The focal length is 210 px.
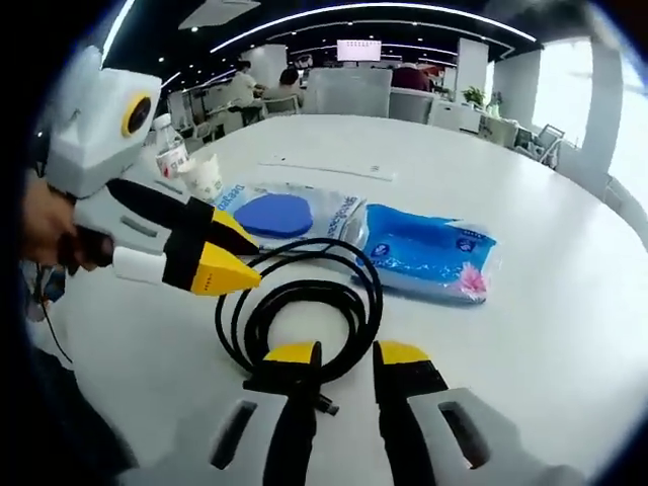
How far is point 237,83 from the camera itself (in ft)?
7.508

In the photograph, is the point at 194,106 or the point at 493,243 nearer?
the point at 493,243

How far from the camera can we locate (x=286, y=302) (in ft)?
0.626

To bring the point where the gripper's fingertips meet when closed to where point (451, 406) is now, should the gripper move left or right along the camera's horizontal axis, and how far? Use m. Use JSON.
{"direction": "right", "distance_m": 0.025}

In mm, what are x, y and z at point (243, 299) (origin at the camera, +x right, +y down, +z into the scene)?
(-93, 49, 185)

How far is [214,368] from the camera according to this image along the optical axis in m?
0.143

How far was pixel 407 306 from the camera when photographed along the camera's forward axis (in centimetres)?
19.2

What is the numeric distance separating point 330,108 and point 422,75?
1645 mm

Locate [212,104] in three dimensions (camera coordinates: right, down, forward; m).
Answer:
(-3.284, -3.620, 3.807)

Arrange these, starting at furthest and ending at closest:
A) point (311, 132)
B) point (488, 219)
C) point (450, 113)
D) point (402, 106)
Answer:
point (450, 113) → point (402, 106) → point (311, 132) → point (488, 219)

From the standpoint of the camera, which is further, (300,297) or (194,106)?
(194,106)

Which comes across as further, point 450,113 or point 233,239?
point 450,113

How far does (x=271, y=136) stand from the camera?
0.623 metres

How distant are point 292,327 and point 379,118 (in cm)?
90.0

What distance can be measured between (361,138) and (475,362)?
1.903ft

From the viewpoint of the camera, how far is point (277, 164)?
0.420 m

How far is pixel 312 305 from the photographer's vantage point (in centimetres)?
19.5

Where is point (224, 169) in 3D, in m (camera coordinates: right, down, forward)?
(-0.282, -0.187, 0.437)

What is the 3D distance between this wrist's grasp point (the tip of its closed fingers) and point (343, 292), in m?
0.066

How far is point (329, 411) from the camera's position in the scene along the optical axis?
4.70 inches

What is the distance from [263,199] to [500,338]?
341mm

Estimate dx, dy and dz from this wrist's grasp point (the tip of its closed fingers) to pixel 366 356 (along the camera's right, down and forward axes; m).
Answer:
(0.008, 0.033, 0.030)

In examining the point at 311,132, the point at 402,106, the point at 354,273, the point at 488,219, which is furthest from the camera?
the point at 402,106

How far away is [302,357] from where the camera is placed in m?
0.090

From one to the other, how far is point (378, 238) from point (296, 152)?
0.374 m

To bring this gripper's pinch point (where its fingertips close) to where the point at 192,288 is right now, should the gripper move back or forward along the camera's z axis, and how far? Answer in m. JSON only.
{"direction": "back", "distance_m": 0.030}

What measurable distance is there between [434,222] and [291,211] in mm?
175
